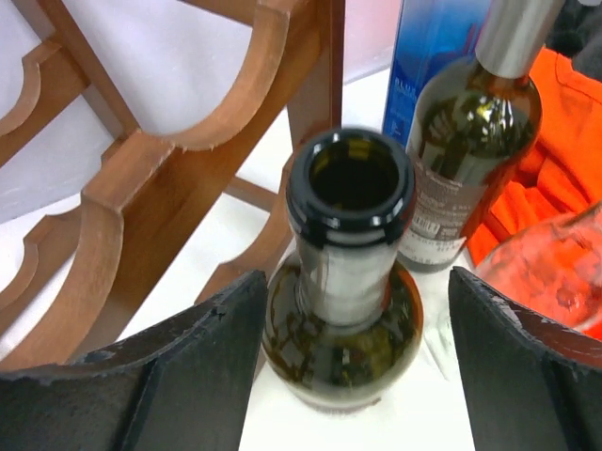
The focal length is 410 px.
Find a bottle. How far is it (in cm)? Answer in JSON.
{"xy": [342, 328], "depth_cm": 14.3}
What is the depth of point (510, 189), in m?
0.38
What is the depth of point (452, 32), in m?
0.25
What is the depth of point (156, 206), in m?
0.12
